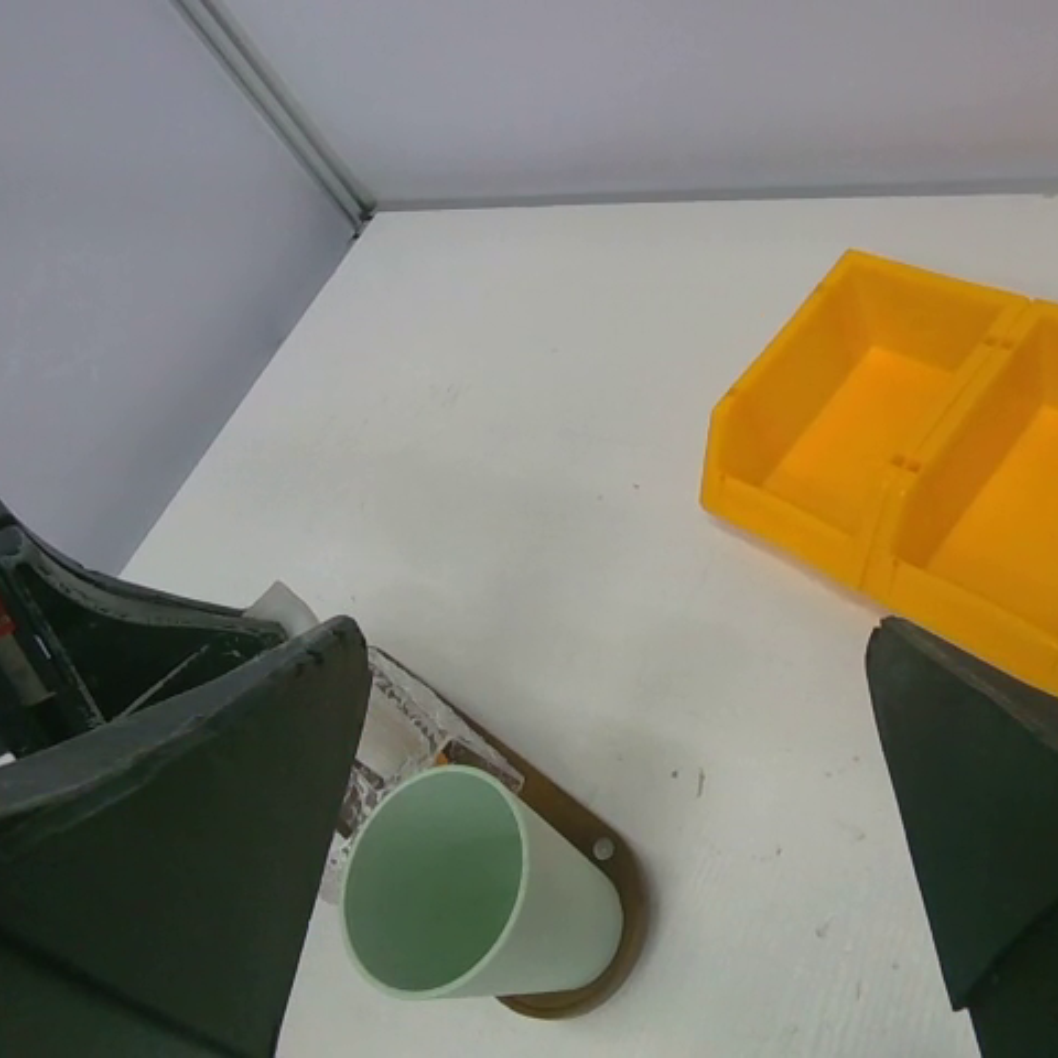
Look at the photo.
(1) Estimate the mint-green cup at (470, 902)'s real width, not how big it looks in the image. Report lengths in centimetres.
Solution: 8.2 cm.
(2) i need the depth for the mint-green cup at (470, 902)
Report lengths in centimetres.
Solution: 40.9 cm.
